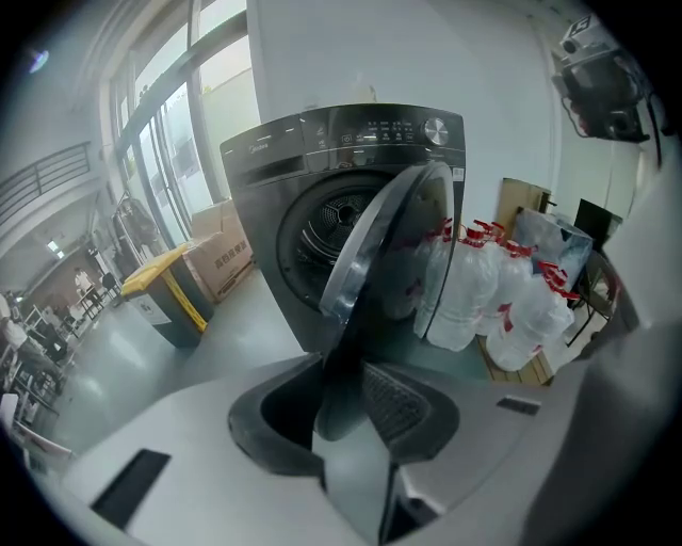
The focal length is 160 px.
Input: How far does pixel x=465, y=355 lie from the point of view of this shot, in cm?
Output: Approximately 57.7cm.
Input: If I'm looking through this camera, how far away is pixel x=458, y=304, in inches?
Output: Roughly 20.6in.
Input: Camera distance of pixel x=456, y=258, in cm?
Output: 48.6cm or so.
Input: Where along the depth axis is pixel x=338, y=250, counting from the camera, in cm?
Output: Somewhere near 46.5cm.
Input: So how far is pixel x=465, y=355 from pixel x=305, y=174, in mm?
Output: Straight line: 914mm.
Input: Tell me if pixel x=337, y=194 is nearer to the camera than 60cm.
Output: yes
